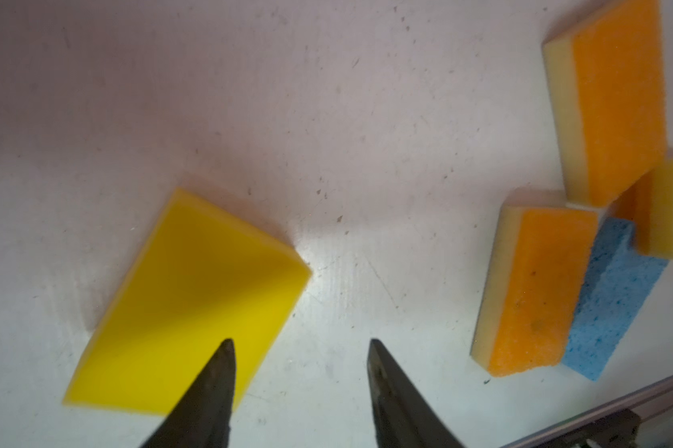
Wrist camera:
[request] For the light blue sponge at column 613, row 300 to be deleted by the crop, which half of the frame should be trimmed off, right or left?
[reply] right
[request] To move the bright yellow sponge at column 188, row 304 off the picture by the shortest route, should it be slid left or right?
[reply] left
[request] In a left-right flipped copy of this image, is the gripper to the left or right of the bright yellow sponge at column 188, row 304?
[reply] left
